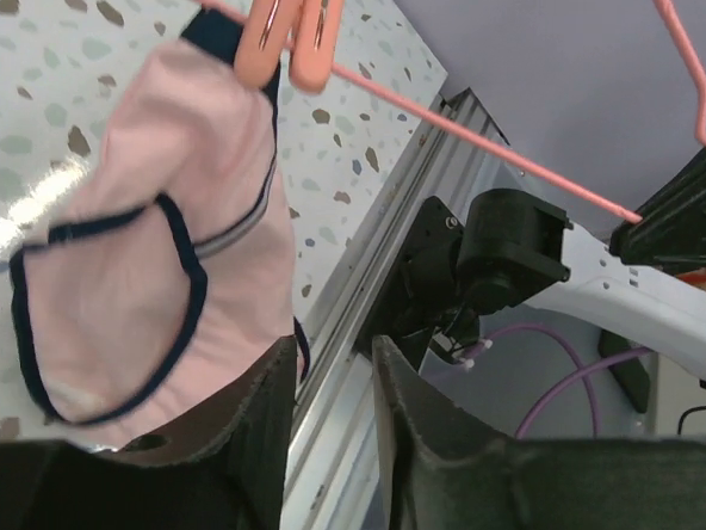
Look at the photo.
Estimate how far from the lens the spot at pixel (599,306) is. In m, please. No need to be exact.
~0.36 meters.

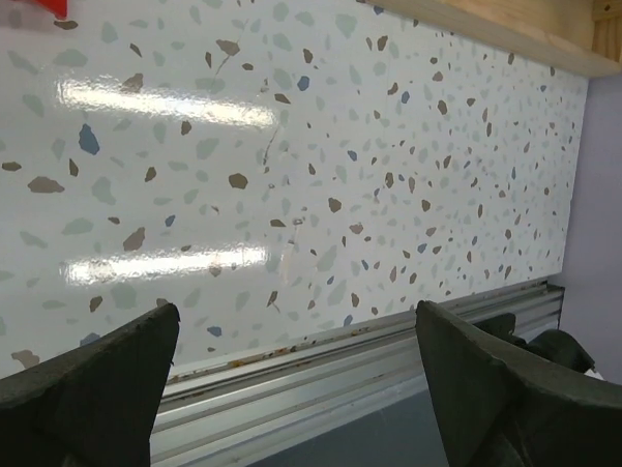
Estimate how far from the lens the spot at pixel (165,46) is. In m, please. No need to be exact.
~0.32 meters.

